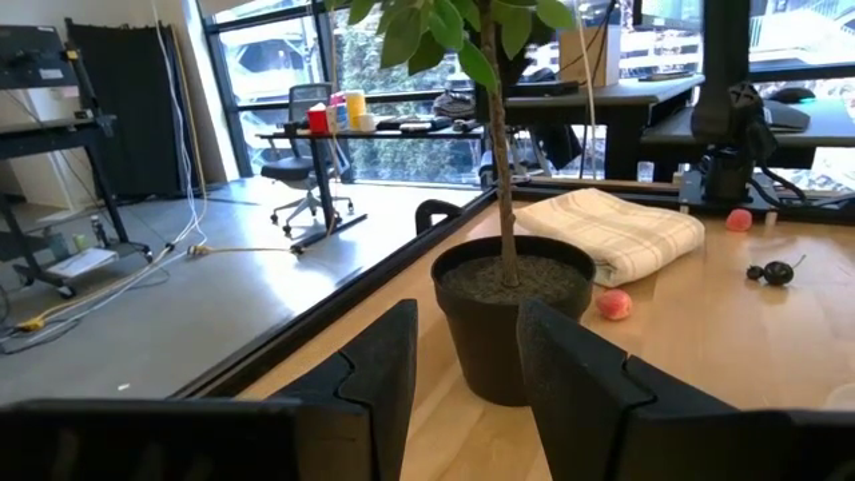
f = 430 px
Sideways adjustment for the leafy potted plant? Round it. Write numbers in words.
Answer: right by three centimetres
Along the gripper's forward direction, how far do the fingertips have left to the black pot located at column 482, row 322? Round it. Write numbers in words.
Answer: fifteen centimetres
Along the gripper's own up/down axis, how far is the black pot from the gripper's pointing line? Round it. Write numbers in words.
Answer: down by nine centimetres
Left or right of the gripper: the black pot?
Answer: right
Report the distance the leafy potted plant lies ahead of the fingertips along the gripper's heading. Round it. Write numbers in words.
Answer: twenty-one centimetres
